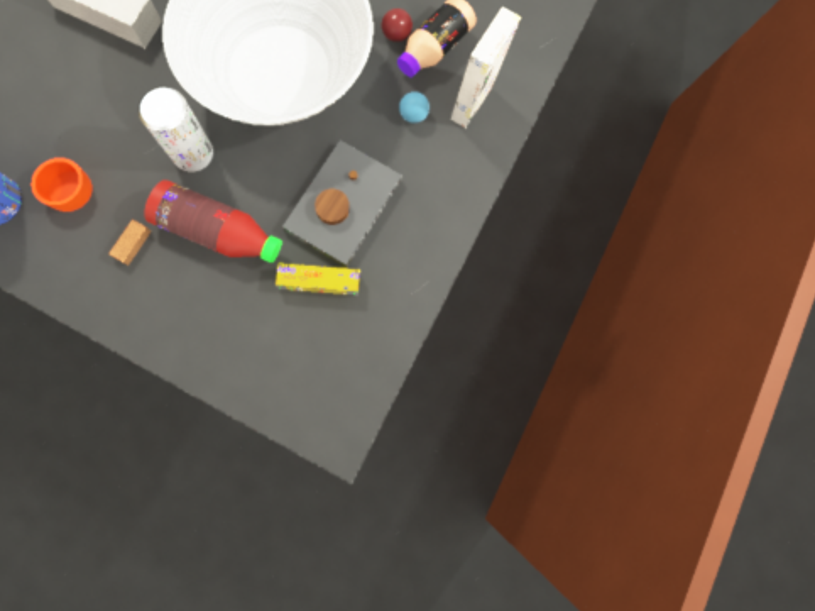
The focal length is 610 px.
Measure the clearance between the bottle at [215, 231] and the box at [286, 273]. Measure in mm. 9 millimeters
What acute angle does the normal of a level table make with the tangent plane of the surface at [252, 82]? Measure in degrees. 90 deg
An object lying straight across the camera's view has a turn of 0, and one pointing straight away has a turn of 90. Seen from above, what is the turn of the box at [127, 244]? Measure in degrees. 61 deg
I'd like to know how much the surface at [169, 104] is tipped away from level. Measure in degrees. 1 deg
